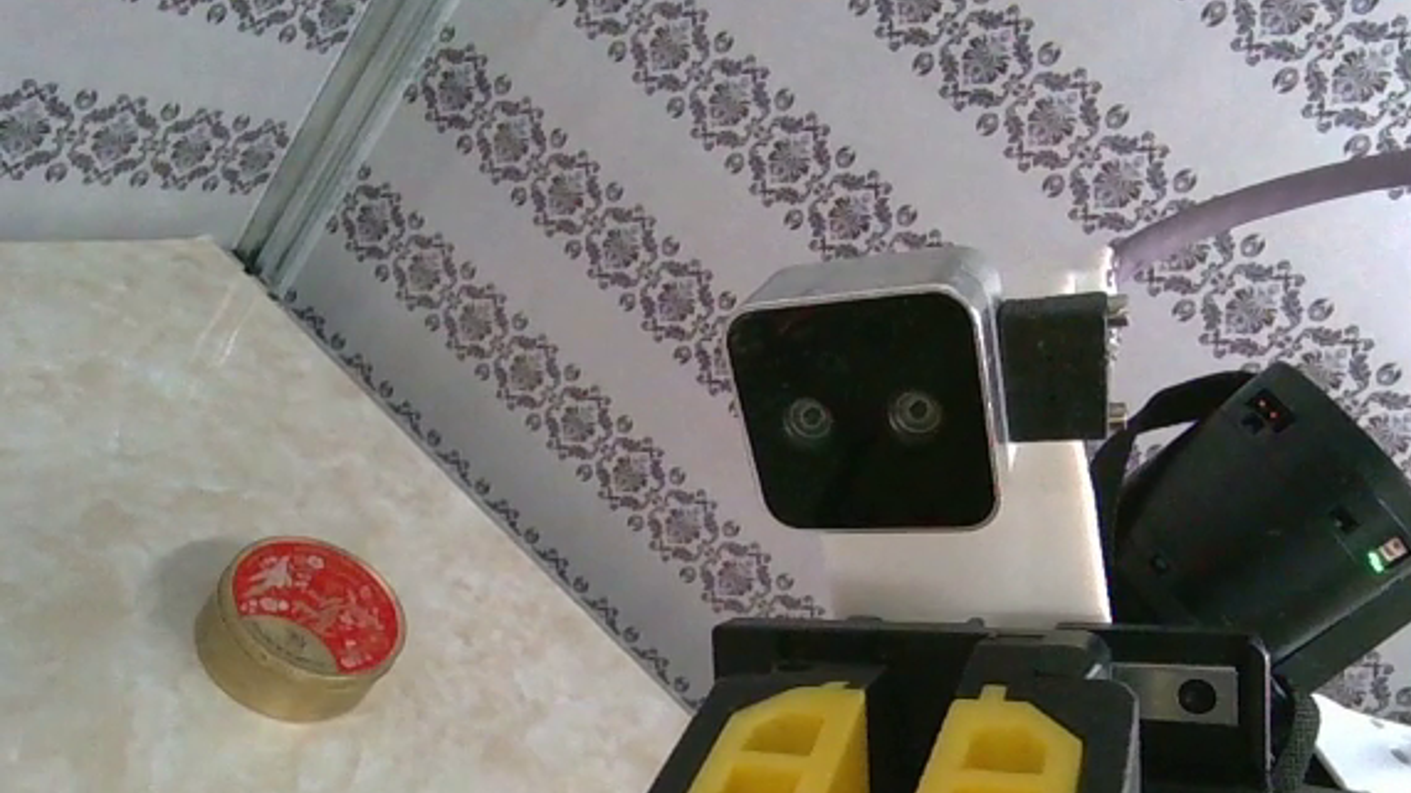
Find the depth of the round red-lidded tin near [300, 626]. A rough figure will do.
Roughly 20 inches from the viewpoint.

Can I get the width of the round red-lidded tin near [300, 626]? A rough figure will do.
Maybe 4 inches.

